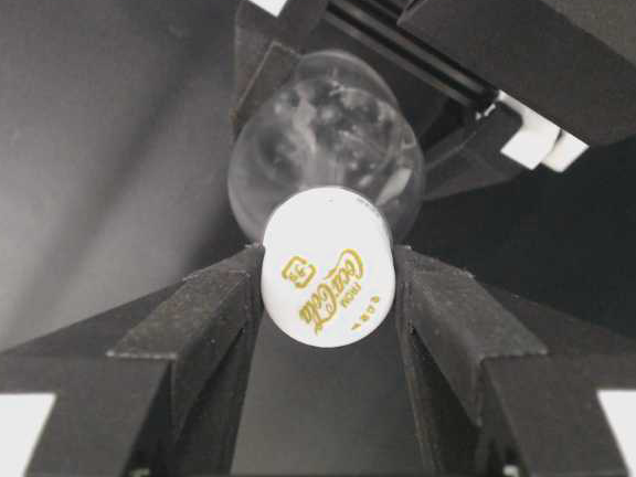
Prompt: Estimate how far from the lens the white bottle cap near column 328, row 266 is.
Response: 15.0 centimetres

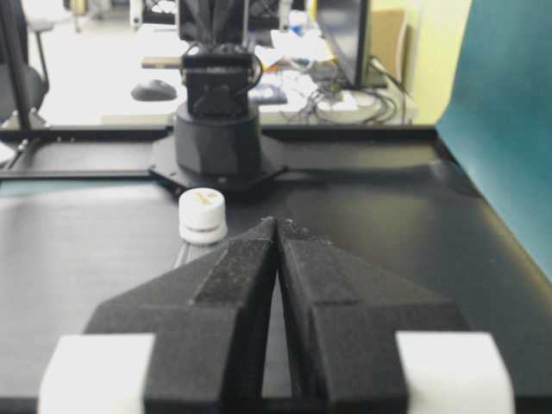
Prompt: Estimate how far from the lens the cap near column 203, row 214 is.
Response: 37.2 centimetres

